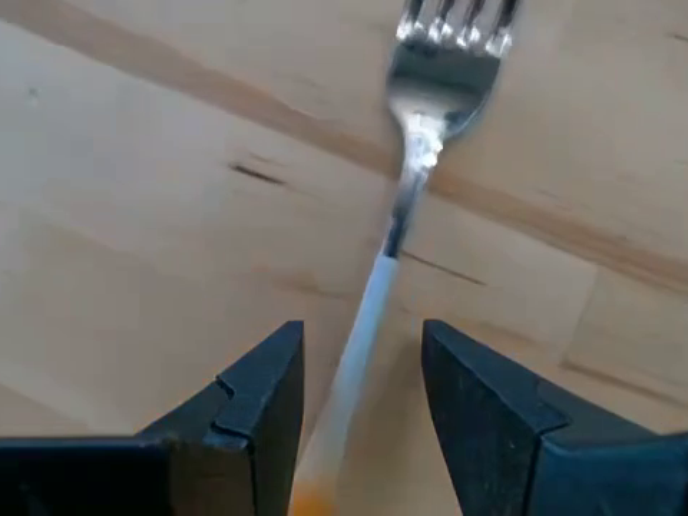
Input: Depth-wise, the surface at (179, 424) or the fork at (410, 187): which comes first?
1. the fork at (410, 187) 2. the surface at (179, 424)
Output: 2.
